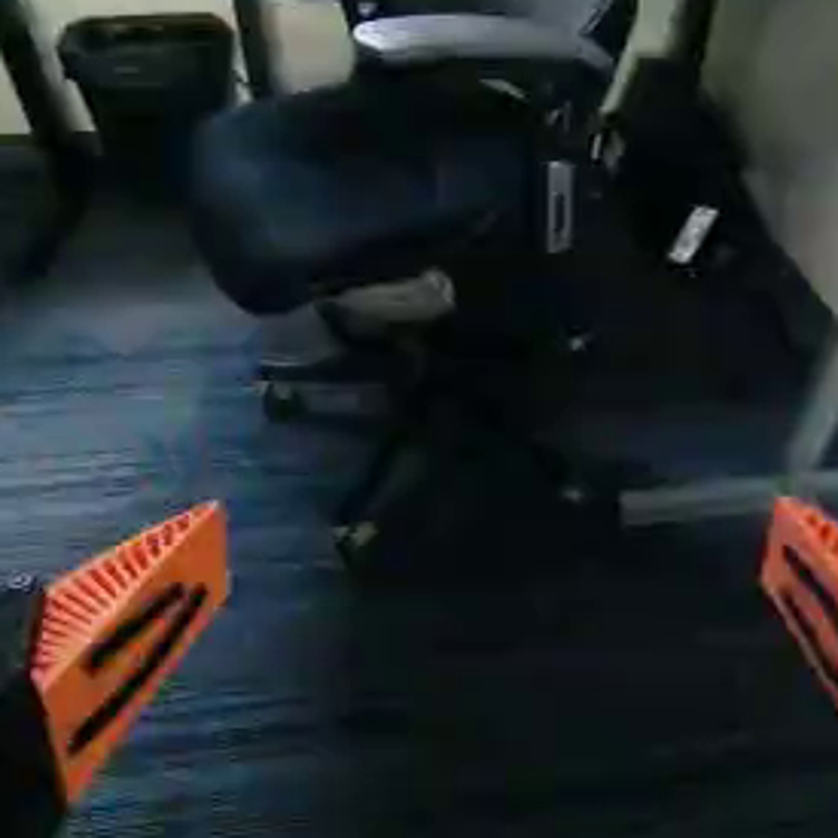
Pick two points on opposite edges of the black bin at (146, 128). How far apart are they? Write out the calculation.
Physical size: about 44.3 cm
Opposite edges: (146, 16), (146, 199)
Apparent size = 199 - 16 = 183 px
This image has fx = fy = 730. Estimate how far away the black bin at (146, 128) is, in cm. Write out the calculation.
Distance from the camera = focal length * physical size / apparent size = 730 * 44.3 / 183 = 176.7 cm
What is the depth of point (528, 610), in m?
1.05
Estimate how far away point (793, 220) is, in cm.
158.9
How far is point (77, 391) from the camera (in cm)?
137.9
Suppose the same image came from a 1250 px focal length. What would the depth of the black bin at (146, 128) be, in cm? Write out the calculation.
Distance from the camera = focal length * physical size / apparent size = 1250 * 44.3 / 183 = 302.6 cm
